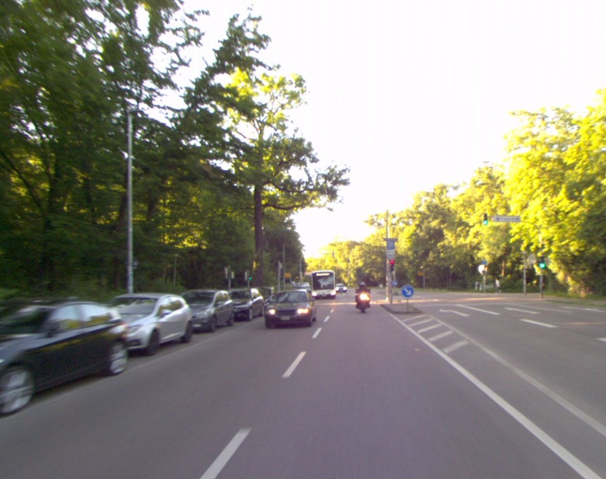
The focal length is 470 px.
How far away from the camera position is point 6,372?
626 centimetres

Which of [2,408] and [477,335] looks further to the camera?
[477,335]

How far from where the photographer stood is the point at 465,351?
10.1 metres

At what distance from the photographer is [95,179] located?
2566cm

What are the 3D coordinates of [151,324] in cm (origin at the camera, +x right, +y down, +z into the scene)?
(-350, 205, 1151)

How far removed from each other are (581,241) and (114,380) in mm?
31434

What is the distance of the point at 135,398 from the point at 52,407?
1.12 meters

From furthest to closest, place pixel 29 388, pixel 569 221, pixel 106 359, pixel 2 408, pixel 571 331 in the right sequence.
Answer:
1. pixel 569 221
2. pixel 571 331
3. pixel 106 359
4. pixel 29 388
5. pixel 2 408

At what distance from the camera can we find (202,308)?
54.6ft

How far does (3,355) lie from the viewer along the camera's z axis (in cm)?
649

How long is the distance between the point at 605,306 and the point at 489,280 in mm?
35378

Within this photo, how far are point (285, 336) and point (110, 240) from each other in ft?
35.9

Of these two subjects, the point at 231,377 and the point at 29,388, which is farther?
the point at 231,377

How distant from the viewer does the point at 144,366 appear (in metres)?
10.7

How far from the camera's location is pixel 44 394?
24.2 feet

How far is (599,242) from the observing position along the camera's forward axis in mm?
30227

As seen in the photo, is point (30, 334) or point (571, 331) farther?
point (571, 331)

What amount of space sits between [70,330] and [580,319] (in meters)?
15.3

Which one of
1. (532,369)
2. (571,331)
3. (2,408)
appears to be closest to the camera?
(2,408)

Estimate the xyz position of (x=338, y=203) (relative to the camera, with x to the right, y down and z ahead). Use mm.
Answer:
(3223, -2823, 39405)

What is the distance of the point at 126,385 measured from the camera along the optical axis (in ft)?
28.5

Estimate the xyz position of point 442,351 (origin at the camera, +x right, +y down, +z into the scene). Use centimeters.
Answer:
(324, 256, 1029)

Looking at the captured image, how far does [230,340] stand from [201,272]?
37.9 m
